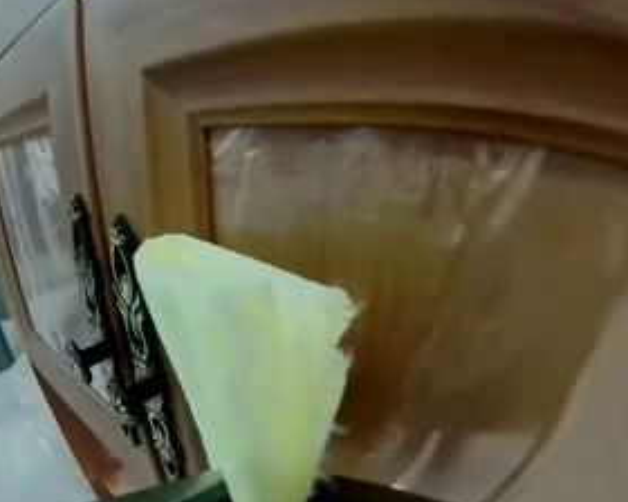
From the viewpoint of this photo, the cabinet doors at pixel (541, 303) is 57 mm away.
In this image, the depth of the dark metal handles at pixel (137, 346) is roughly 119 mm.
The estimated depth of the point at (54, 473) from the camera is 485 mm.
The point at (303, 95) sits 66 mm from the camera.
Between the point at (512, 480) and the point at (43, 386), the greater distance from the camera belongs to the point at (43, 386).
